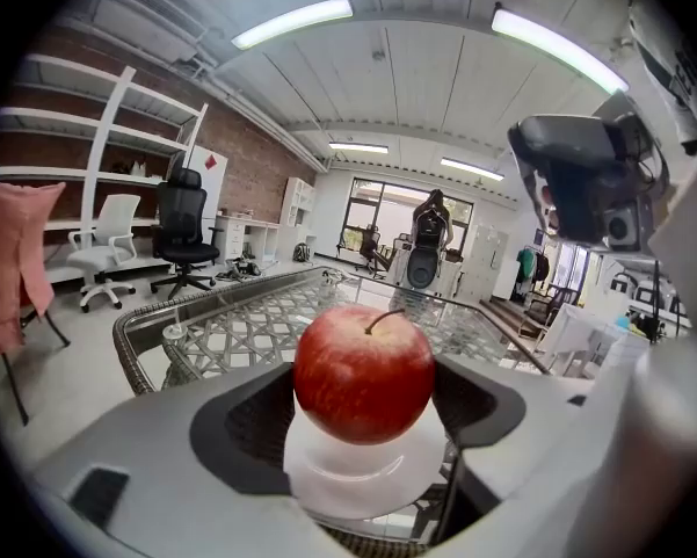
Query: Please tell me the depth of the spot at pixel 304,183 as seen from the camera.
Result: Approximately 3.97 metres.
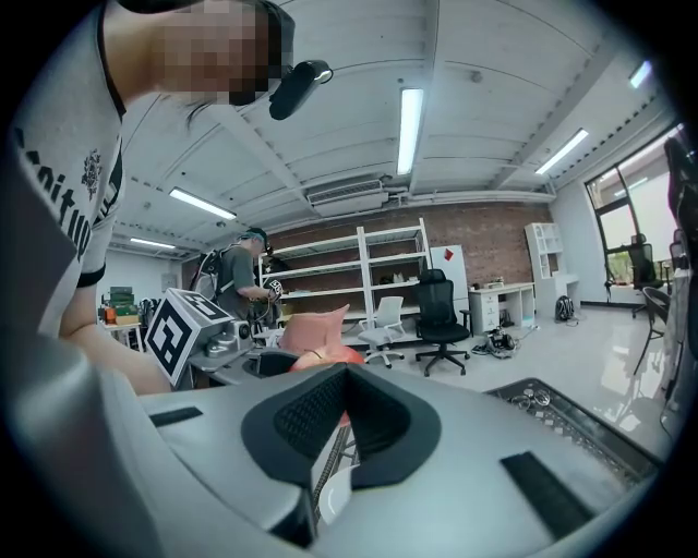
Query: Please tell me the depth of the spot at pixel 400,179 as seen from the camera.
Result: Approximately 2.49 metres.
